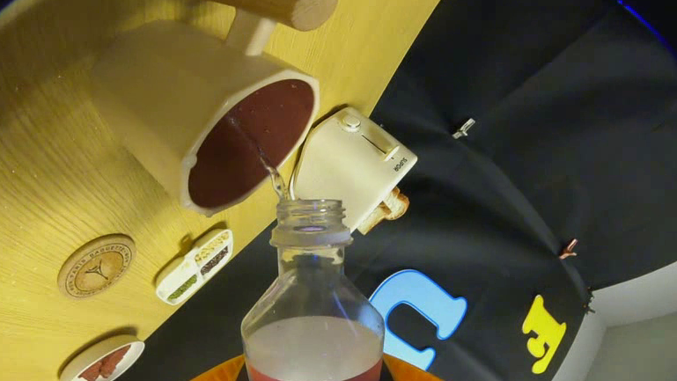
Query: How far into the scene is the small white tray at pixel (195, 266), counting from the camera?
Result: ~36.6 cm
Query: hey which is further back, the cream cup at pixel (207, 119) or the round wooden coaster at pixel (96, 266)
Result: The round wooden coaster
Query: Between the small white tray at pixel (195, 266) and the round wooden coaster at pixel (96, 266), what's the distance?
Result: ~19.2 cm
Query: I'd like to know which is nearer the camera: point (256, 265) or the cream toaster-like box at pixel (356, 164).
Result: The cream toaster-like box at pixel (356, 164)
Query: What is the depth value of the small round dish at pixel (103, 364)?
Result: ~21.5 cm
Query: Using depth, how far is the small round dish at pixel (103, 364) from the cream cup at pixel (207, 119)?
Result: ~41.7 cm
